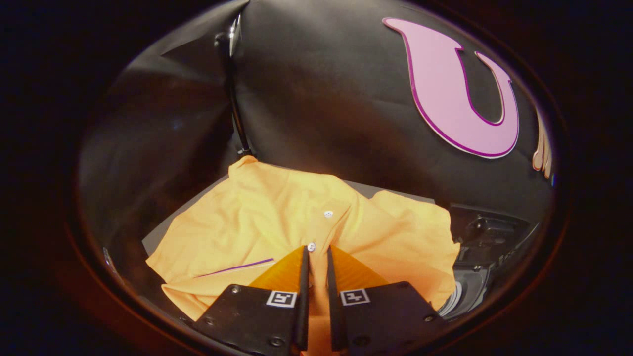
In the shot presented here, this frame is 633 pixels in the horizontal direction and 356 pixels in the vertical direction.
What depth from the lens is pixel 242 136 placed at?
0.305m

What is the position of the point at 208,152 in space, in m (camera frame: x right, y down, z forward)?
(-0.235, -0.077, 0.275)

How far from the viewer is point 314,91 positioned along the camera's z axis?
196mm

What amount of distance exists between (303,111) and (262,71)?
114 millimetres

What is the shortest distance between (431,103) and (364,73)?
0.099 m

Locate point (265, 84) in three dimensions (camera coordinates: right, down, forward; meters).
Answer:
(-0.091, -0.189, 0.206)

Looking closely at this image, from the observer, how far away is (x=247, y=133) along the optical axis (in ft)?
0.973

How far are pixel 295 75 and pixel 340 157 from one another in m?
0.171

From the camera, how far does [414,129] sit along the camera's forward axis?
0.187m

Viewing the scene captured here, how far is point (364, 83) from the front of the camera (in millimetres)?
167

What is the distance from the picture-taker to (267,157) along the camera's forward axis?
33.3 centimetres

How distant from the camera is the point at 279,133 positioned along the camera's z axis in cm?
27.4

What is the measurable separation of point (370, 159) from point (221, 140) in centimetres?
30.3

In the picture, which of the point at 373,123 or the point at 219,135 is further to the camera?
the point at 219,135

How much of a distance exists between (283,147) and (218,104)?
181 mm

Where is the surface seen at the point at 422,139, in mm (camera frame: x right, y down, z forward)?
(146, -74, 191)

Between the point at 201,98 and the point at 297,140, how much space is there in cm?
22.8

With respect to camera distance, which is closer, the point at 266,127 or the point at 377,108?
the point at 377,108

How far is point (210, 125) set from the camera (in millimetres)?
253

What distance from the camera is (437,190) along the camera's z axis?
0.232 m
